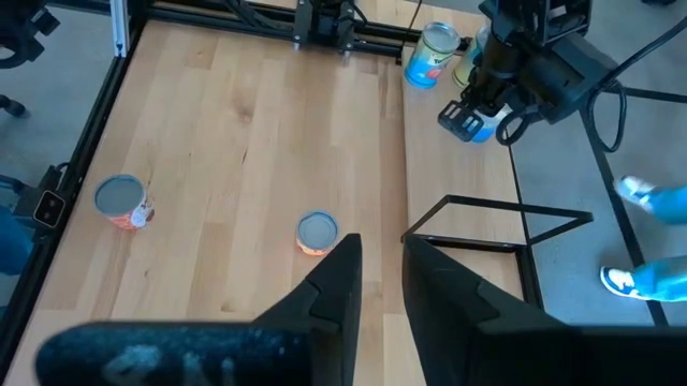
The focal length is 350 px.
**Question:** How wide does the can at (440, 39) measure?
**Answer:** Somewhere near 6.2 cm.

